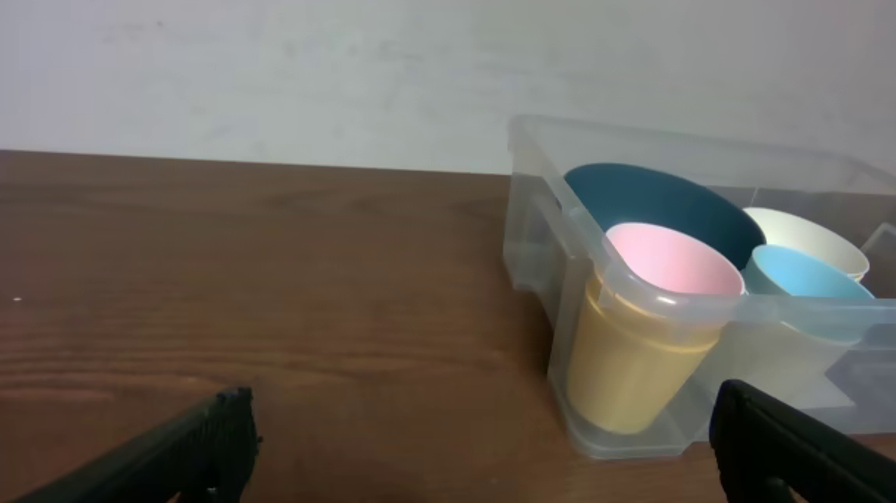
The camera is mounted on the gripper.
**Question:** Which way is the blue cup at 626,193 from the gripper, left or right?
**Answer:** Right!

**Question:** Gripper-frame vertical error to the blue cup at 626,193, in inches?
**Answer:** Move 3.5 in down.

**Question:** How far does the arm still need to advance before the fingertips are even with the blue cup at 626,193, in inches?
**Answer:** Something like 14.0 in.

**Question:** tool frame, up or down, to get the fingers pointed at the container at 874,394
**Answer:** The gripper should go down.

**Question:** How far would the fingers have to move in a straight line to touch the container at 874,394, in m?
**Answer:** Close to 0.344 m.

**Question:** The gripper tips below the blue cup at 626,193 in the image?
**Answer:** Yes.

